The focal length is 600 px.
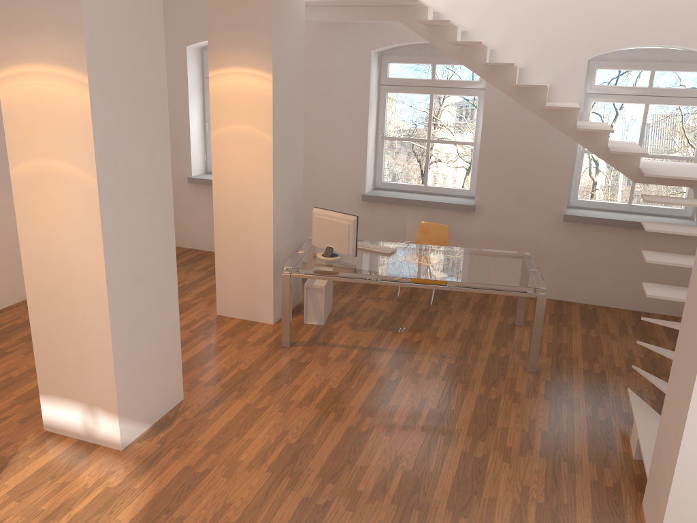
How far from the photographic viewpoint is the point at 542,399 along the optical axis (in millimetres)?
4702

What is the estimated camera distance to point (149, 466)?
375 centimetres

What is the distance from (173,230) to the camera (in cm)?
413

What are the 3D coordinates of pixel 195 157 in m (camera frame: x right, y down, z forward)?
(-2.03, -1.38, 8.02)

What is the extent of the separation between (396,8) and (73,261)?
13.2 ft

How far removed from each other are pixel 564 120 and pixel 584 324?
2071mm

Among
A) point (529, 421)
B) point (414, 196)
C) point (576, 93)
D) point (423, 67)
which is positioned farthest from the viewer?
point (423, 67)

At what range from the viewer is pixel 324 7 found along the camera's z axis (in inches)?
243

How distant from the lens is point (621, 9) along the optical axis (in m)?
5.89

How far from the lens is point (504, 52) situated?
634 centimetres

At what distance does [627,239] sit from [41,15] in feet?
18.8

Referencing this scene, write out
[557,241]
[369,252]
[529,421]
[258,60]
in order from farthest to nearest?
1. [557,241]
2. [369,252]
3. [258,60]
4. [529,421]

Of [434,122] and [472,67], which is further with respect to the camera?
[434,122]

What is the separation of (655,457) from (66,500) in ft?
11.0

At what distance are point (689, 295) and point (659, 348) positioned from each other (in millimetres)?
1346

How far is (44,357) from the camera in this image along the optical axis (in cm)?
389

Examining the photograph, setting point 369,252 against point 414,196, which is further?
point 414,196

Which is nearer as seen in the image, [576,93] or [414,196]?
[576,93]

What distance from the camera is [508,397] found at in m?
4.71

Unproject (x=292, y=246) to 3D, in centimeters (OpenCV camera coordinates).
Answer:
(-57, -15, 611)

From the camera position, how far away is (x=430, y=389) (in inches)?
189

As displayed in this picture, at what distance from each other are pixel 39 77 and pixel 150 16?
0.75 metres

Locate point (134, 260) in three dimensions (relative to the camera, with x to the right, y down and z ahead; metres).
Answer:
(-1.34, -0.01, 3.77)
